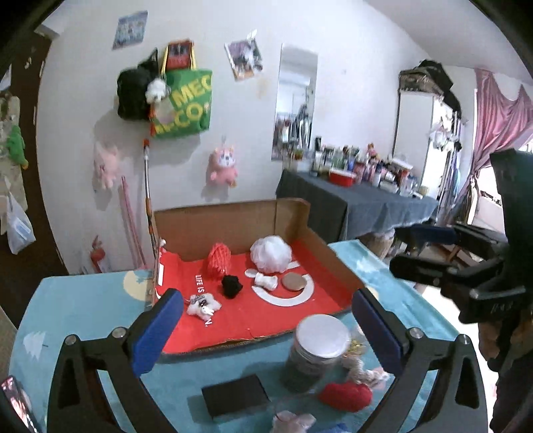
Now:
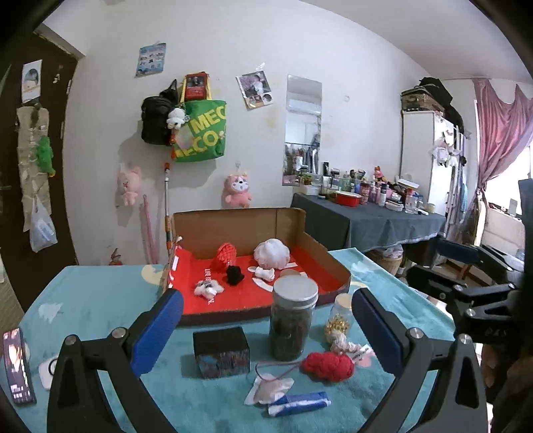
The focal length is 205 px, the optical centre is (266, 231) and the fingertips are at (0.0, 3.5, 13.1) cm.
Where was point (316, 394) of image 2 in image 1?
[335, 426]
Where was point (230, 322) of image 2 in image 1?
[234, 349]
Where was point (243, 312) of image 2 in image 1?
[247, 341]
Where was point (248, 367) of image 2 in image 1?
[264, 408]
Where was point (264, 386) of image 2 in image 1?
[285, 427]
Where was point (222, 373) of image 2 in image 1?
[237, 415]
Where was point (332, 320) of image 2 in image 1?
[348, 344]
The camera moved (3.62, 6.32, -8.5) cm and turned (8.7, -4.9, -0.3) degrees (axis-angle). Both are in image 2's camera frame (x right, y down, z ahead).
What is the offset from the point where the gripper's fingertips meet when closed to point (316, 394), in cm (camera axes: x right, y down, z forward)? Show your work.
Match in image 1: (335, 426)
Lens distortion: too large to triangulate
Depth by eye: about 19.5 cm
Right of the camera: about 6.3 cm
Down from the camera: about 21.0 cm
From the fingertips = (right, down, depth) - fingertips = (6.3, 21.0, 19.5) - (0.0, 3.5, 13.1) = (6.3, 17.5, 6.4) cm
Is that point where the fingertips would close? no
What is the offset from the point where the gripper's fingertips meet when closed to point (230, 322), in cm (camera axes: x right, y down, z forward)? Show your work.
Match in image 1: (234, 349)
Lens distortion: too large to triangulate
Depth by eye: about 33.7 cm
Right of the camera: about -6.5 cm
Down from the camera: about 16.4 cm
From the fingertips = (right, down, depth) - fingertips = (-6.5, 16.4, 33.7) - (0.0, 3.5, 13.1) = (-6.5, 12.9, 20.6) cm
Is that point where the fingertips would close? no
